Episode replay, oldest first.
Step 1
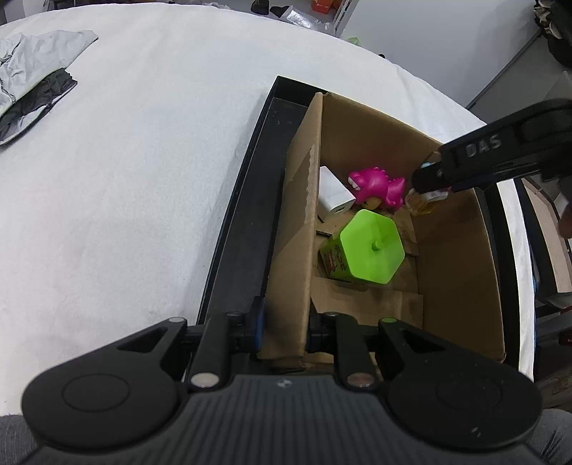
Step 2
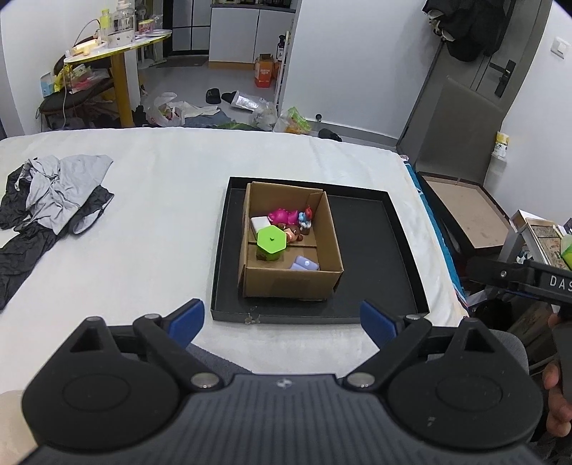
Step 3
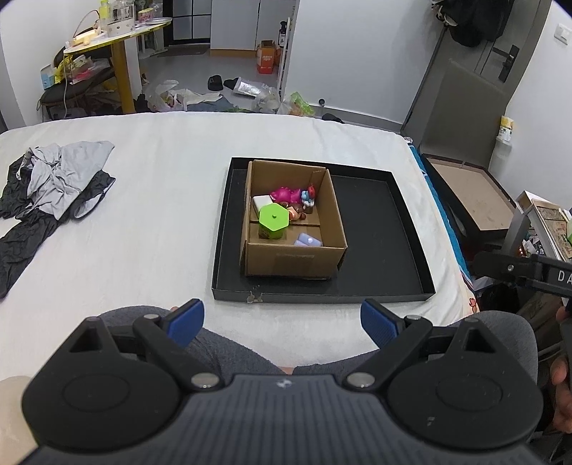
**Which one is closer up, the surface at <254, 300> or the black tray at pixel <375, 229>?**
The surface at <254, 300> is closer.

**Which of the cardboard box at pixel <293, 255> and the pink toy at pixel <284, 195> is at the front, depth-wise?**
The cardboard box is nearer the lens.

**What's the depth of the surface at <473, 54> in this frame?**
Roughly 0.892 m from the viewpoint.

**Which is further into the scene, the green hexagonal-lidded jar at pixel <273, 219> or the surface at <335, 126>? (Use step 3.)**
That would be the surface at <335, 126>.

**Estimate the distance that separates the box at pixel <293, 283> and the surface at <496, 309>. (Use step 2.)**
0.849 m

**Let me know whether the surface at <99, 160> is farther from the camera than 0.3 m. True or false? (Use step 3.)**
True

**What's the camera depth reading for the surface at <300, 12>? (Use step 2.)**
Its depth is about 1.116 m.

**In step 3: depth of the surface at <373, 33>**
It's roughly 1.205 m from the lens.

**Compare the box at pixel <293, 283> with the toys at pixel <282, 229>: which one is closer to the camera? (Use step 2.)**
The box, by the look of it.

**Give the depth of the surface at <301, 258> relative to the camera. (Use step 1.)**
Roughly 0.129 m.

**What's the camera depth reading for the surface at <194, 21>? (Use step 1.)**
Looks like 0.365 m.

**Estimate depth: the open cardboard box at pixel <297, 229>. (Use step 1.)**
The open cardboard box at pixel <297, 229> sits about 0.147 m away.

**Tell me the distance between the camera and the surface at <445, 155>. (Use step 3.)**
Roughly 0.890 m from the viewpoint.

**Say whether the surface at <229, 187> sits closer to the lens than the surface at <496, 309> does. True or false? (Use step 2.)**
True

